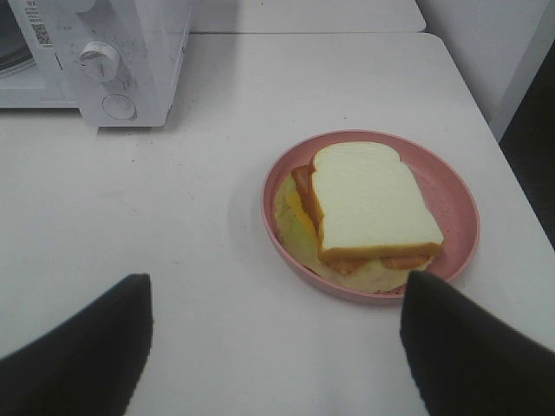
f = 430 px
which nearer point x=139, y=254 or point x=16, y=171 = point x=139, y=254
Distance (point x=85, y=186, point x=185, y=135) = 12.8 centimeters
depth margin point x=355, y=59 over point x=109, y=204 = 18.7 centimeters
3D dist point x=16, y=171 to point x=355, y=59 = 47.1 centimeters
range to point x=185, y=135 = 53.2 centimeters
